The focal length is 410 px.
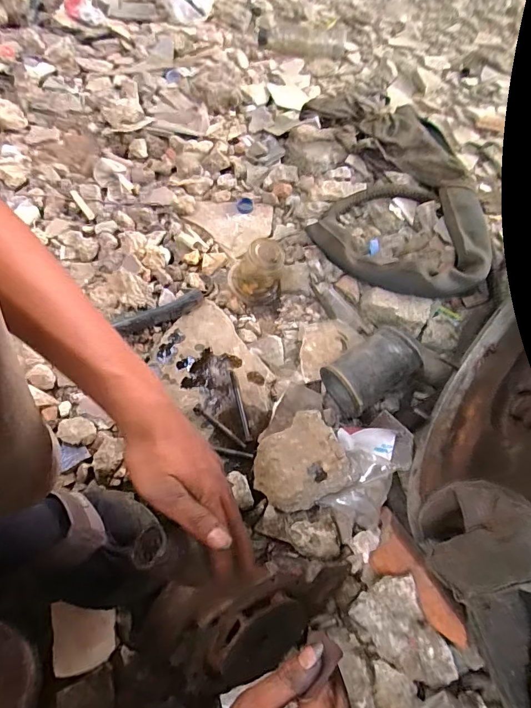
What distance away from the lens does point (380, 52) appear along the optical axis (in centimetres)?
91.7

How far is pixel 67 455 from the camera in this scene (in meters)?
0.525

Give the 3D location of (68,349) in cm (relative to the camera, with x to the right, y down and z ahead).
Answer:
(-14.0, -0.3, 29.2)

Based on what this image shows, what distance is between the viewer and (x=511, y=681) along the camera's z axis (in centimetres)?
37.3

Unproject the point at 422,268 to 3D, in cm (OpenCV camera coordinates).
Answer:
(22.5, -12.2, 58.9)

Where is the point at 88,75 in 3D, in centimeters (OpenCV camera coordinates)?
(-36.9, -57.8, 85.5)

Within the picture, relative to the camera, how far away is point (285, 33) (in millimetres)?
896

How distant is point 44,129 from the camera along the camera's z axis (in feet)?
2.538

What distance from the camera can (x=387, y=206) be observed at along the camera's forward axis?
2.328 ft

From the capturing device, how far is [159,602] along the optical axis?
0.340 metres

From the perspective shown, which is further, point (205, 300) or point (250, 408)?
point (205, 300)

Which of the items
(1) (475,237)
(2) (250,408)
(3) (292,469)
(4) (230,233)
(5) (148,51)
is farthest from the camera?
(5) (148,51)

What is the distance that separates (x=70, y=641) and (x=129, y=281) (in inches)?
17.77

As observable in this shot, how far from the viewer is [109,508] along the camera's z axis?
1.486 feet

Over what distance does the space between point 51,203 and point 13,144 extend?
0.190 meters

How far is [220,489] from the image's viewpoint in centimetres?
34.5

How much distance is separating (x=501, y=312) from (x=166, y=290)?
462 millimetres

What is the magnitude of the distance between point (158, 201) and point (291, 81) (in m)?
0.412

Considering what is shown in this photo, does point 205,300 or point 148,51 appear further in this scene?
point 148,51

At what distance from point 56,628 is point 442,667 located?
0.392 metres

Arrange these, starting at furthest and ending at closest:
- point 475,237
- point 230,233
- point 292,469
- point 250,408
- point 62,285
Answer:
point 230,233, point 475,237, point 250,408, point 292,469, point 62,285

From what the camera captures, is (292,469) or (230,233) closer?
(292,469)

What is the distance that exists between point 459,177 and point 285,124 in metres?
0.346
